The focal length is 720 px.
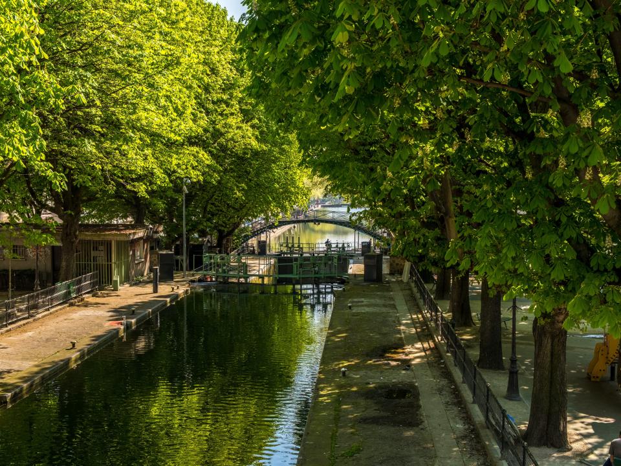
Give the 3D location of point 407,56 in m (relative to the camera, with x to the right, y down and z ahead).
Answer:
(1.48, -2.69, 11.03)

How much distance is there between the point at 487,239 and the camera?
11.5 meters

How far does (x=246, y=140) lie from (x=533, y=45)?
3658 cm

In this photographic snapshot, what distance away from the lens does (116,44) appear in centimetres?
2712

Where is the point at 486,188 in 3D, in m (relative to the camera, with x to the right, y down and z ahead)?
(3.16, -0.81, 12.99)

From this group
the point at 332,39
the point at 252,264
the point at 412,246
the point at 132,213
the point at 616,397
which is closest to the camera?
the point at 332,39

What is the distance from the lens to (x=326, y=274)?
4372 cm

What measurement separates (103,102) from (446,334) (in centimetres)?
1568

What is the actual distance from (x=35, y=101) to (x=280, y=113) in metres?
7.48

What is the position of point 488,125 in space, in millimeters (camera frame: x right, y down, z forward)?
(3172, -1917, 12867)

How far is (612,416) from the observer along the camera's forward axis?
16.2 m

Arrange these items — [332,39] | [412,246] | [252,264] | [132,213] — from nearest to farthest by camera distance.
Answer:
1. [332,39]
2. [412,246]
3. [132,213]
4. [252,264]

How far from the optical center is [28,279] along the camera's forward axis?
124 feet

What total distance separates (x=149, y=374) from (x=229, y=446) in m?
7.06

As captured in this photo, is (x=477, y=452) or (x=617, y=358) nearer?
(x=477, y=452)

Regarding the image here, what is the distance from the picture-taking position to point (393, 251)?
89.2ft

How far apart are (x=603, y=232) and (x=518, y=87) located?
2.72m

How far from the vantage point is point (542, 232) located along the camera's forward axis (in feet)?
36.0

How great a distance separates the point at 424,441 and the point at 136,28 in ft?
68.3

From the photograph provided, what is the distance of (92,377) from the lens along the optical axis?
2158cm

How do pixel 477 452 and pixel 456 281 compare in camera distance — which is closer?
pixel 477 452

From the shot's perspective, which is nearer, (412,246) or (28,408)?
(28,408)

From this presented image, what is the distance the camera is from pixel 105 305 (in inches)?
1319
